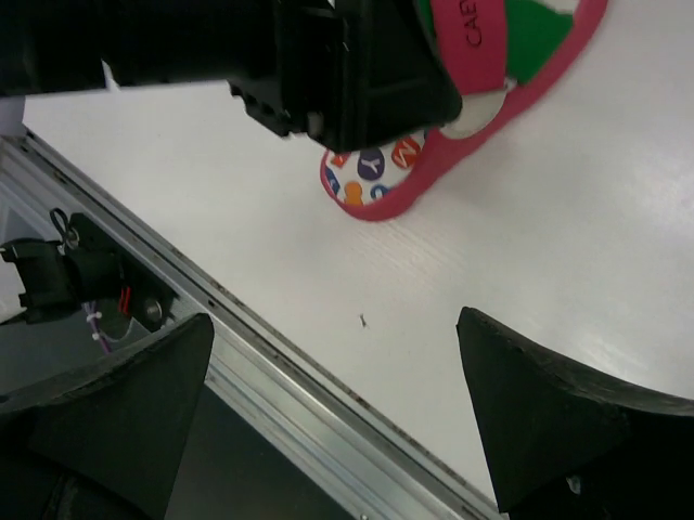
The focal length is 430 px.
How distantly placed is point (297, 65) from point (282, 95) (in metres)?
0.013

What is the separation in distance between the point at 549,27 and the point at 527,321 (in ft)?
0.691

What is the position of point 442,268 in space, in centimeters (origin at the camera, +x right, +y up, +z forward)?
(8.1, -0.4, 37.0)

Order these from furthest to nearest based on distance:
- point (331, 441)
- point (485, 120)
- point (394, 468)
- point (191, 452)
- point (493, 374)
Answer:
point (191, 452) > point (331, 441) > point (394, 468) > point (485, 120) > point (493, 374)

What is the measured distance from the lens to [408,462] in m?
0.417

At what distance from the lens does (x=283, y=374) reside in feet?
1.549

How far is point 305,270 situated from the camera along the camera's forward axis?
0.437 m

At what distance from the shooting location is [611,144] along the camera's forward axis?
0.298m

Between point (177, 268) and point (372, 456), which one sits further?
point (177, 268)

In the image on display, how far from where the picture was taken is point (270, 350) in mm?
479

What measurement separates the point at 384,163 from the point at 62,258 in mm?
392

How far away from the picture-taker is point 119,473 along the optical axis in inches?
3.48

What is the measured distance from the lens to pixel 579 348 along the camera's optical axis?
0.330 metres

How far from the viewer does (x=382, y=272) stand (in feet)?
1.305

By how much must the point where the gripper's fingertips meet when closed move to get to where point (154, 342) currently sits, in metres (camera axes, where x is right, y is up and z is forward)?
(-0.044, -0.001, -0.041)

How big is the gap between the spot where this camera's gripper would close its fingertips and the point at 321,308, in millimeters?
289

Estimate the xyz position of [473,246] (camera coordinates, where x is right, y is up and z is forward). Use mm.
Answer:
(103, 14, 355)

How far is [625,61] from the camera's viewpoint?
287 millimetres

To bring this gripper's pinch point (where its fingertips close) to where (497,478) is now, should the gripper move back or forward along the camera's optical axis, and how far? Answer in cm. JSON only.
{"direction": "back", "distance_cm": 3.8}

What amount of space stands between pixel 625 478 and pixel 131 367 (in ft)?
0.308

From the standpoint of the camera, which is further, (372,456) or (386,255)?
(372,456)

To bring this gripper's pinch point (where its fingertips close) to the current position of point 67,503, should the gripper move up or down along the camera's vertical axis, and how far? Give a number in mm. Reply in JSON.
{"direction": "down", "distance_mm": 23}

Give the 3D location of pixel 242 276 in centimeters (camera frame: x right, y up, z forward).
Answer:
(-11.9, -1.5, 47.8)

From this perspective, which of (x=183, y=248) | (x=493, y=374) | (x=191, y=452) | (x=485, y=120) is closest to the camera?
(x=493, y=374)

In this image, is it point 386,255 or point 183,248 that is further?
point 183,248

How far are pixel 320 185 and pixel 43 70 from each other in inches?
11.45

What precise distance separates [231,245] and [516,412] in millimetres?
420
